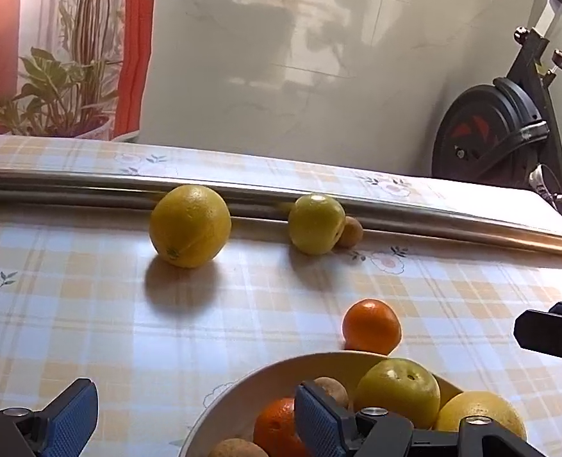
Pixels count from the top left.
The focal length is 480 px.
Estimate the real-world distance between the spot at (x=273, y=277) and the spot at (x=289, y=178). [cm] 17.6 centimetres
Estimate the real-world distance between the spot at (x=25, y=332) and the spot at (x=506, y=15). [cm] 176.2 centimetres
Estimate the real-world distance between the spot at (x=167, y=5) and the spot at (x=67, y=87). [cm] 45.9 centimetres
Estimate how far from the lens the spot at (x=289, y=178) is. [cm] 50.5 centimetres
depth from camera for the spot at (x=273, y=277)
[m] 0.353 metres
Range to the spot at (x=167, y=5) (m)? 1.254 metres
